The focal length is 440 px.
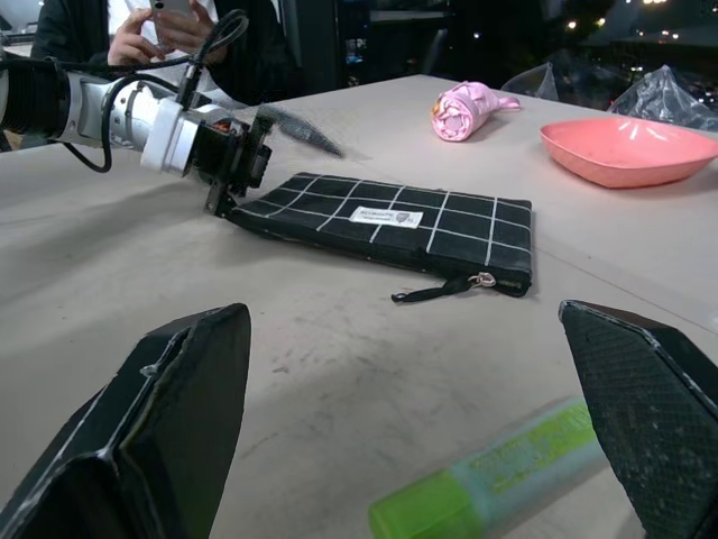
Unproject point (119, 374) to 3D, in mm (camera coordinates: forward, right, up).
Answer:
(66, -35, -15)

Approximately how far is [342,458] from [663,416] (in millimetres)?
148

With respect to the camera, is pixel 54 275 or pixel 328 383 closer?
pixel 328 383

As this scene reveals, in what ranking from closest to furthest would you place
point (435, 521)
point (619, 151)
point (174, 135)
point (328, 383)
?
point (435, 521) < point (328, 383) < point (174, 135) < point (619, 151)

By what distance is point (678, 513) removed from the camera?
65 mm

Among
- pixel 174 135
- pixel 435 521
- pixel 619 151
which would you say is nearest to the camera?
pixel 435 521

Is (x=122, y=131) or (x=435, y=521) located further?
(x=122, y=131)

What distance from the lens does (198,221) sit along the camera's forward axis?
40.0 centimetres

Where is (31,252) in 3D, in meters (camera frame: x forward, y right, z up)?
(0.368, -0.273, 0.017)

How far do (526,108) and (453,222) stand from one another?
17.42 inches

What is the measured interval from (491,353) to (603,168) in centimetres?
25.9

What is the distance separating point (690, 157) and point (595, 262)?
240 mm

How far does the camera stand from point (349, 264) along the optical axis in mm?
325

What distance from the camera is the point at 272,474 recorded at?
187mm

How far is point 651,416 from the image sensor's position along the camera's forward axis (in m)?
0.070

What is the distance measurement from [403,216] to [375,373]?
0.159 meters

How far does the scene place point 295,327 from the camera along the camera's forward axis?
0.881 feet

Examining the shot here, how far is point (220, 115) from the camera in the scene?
0.333 meters

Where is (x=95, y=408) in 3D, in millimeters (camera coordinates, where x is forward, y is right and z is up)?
(60, -36, -19)

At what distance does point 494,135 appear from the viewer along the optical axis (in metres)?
0.581

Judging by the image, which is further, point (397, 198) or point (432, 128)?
point (432, 128)

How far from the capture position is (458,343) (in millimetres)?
250
